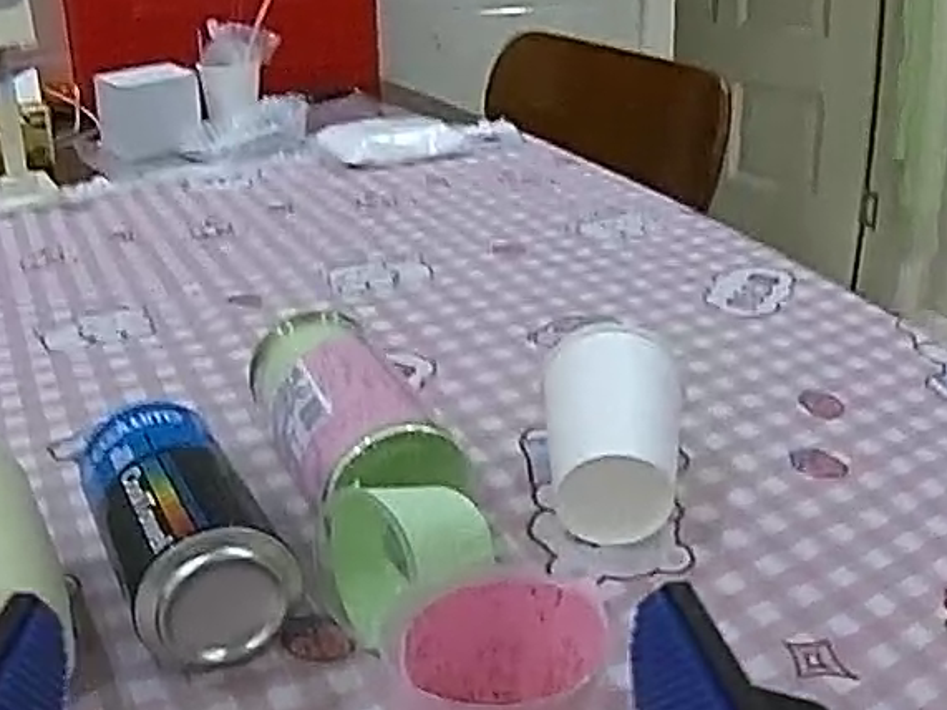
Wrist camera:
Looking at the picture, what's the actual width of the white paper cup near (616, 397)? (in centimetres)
Just about 5.8 cm.
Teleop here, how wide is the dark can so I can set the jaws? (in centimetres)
Best guess: 5.8 cm.
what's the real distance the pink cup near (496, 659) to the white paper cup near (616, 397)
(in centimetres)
Approximately 16.3 cm.
